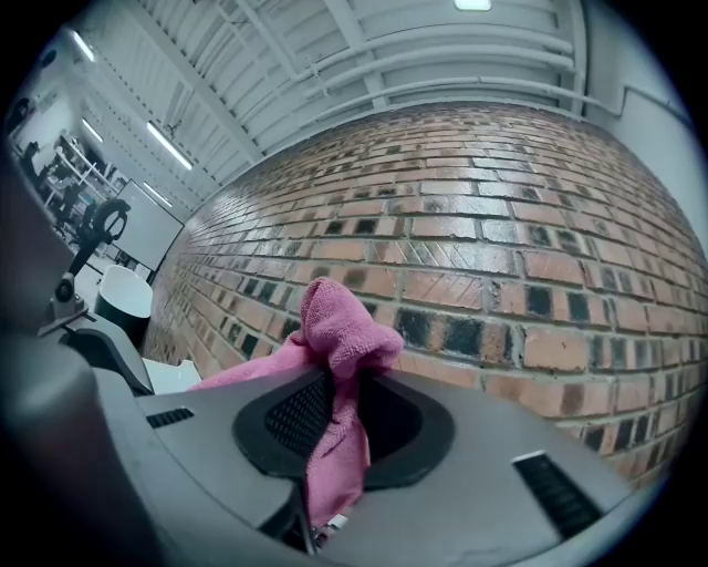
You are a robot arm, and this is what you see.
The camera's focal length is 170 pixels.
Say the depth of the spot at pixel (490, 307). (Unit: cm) 18.1 centimetres
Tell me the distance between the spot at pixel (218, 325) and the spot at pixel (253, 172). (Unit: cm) 159.8 centimetres
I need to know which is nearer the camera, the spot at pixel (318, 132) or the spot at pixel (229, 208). the spot at pixel (229, 208)
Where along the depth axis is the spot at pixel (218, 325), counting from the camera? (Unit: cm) 39.0 centimetres
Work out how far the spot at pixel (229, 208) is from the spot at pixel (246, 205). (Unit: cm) 33.0 centimetres
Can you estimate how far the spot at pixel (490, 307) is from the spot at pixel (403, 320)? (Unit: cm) 12.1 centimetres
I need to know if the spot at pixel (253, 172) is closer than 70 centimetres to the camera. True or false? false
